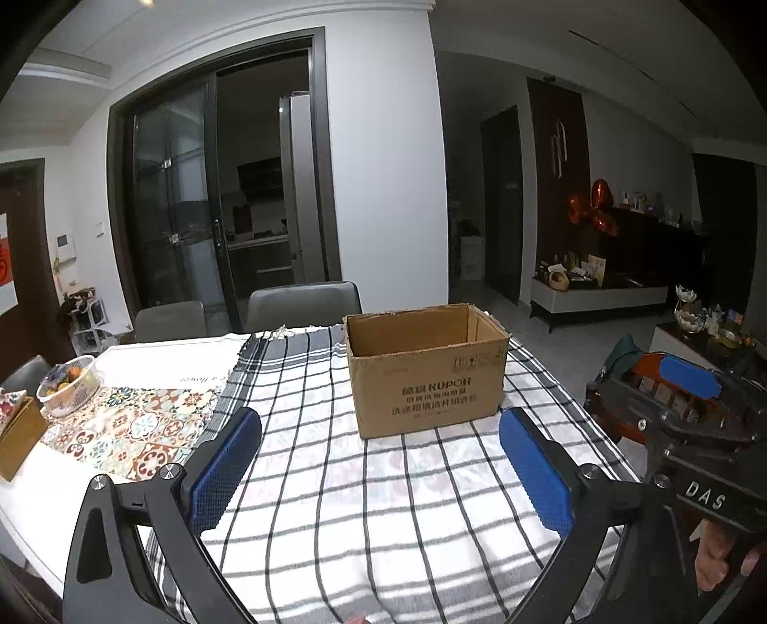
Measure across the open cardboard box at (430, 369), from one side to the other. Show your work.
Real size ≈ 20.5 cm
Edge pixels: (424, 307), (436, 427)
Size in the image = sqrt((436 - 424)^2 + (427 - 307)^2) = 121 px
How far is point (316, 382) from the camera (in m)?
0.59
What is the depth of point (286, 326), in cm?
87.9
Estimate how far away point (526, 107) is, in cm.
186.7
